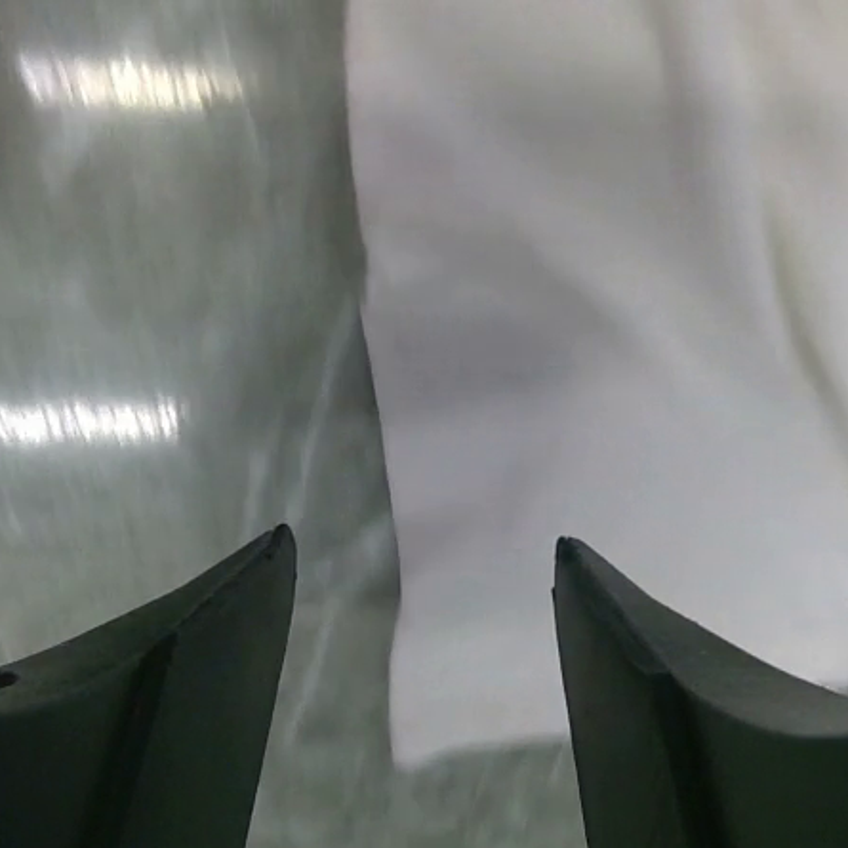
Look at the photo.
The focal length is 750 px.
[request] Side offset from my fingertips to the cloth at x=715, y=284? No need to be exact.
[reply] right 83 millimeters
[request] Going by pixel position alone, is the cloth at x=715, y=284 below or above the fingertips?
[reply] above
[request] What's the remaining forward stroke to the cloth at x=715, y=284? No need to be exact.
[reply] 103 millimeters
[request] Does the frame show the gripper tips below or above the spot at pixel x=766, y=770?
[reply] above
